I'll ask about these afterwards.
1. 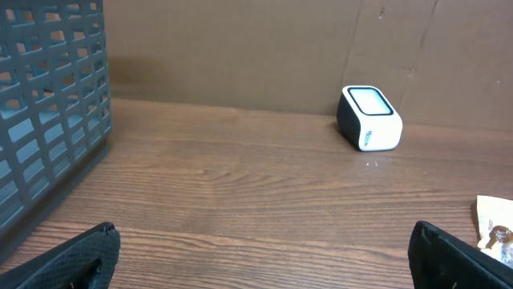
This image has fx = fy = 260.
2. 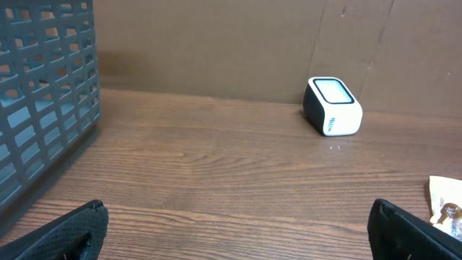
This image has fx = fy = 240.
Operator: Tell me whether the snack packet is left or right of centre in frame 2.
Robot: right
